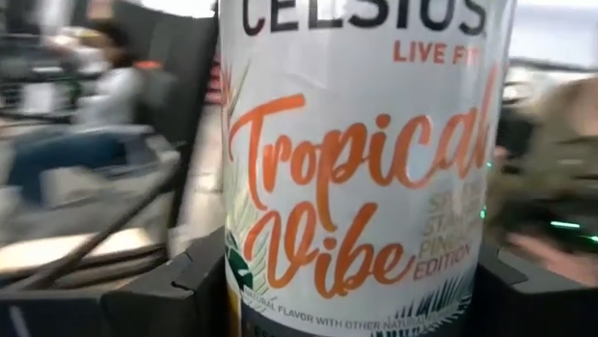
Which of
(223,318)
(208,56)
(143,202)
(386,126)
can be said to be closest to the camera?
(386,126)

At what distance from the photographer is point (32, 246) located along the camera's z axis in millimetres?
665

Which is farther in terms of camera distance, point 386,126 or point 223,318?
point 223,318

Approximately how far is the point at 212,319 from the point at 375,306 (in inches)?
1.59

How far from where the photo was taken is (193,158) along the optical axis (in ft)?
2.195

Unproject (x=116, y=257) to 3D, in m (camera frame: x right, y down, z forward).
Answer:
(-0.407, 0.198, 0.694)

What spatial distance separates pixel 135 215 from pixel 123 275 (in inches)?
4.95

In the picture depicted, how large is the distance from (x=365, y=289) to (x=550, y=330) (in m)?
0.032

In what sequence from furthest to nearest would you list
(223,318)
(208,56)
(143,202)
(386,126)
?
(143,202) → (208,56) → (223,318) → (386,126)

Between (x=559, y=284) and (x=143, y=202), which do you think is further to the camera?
(x=143, y=202)

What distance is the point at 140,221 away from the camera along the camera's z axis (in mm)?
714

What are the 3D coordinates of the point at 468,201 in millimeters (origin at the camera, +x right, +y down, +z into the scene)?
(29, 6, 54)

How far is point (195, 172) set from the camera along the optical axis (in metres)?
0.685

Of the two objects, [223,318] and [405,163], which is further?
[223,318]

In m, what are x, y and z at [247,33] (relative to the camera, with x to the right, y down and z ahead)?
(-0.008, -0.022, 0.050)

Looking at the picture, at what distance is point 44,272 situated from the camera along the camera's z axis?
0.580 m

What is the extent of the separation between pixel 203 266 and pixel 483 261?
0.203 feet

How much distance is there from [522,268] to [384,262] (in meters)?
0.037

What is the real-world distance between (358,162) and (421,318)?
0.031 metres

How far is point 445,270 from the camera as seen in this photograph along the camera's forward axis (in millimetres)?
55

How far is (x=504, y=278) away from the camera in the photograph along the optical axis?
61 millimetres

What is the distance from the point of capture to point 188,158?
2.176ft

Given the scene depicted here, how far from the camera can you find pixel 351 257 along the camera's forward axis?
49mm
